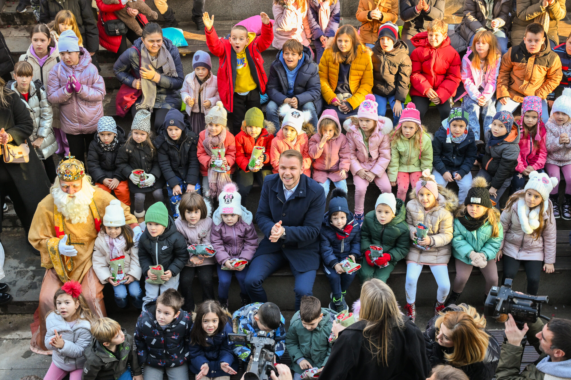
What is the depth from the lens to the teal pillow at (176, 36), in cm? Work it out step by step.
Edges: (161, 28), (188, 45)
True span parallel to the image plane: about 44.0 cm
Span in the image = sqrt((188 - 161)^2 + (45 - 28)^2) = 32 px
Focal length: about 470 px
Depth = focal length * true span / span in the image = 470 * 44.0 / 32 = 646.2 cm
